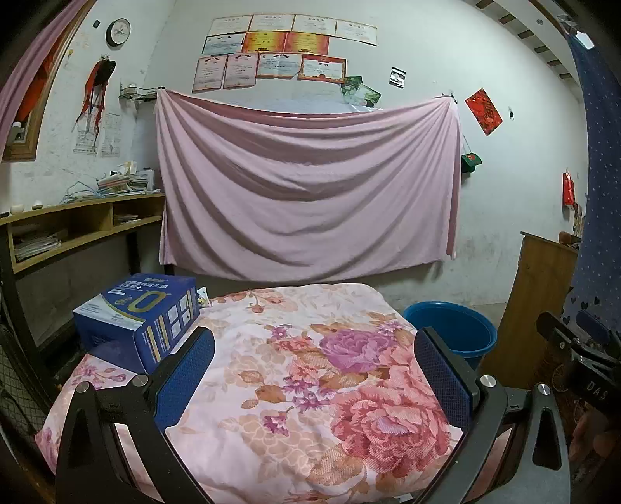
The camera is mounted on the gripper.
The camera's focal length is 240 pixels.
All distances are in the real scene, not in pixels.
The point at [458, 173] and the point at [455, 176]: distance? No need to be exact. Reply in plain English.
The distance of the point at [458, 173] from the point at [455, 176] is about 3 cm.
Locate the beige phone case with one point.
I can't see the beige phone case here.
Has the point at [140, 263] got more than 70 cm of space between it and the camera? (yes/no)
Yes
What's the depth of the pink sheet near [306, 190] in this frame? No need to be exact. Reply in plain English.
As far as I can tell, the pink sheet near [306, 190] is 123 cm from the camera.
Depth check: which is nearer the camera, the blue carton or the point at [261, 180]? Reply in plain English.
Measured from the camera, the closer of the blue carton and the point at [261, 180] is the blue carton.
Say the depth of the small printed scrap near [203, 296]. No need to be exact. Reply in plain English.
The picture puts the small printed scrap near [203, 296] at a depth of 45 cm.
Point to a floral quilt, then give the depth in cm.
[310, 372], 28 cm
